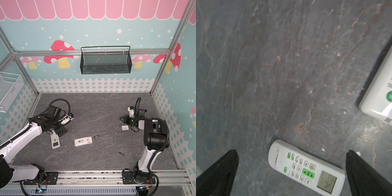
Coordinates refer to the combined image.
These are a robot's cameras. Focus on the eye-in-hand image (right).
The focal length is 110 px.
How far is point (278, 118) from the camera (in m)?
0.235
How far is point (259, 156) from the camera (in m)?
0.260
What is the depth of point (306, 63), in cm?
20.7
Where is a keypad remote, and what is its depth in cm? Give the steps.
Position in the image: (306, 169)
Edges: (299, 182), (312, 155)
Size in the image = sqrt((312 - 299)^2 + (182 - 155)^2) = 30 px
Actual size ≈ 5.8 cm
Distance from the camera = focal length * actual size / size in the image = 110 * 5.8 / 30 = 21.3 cm
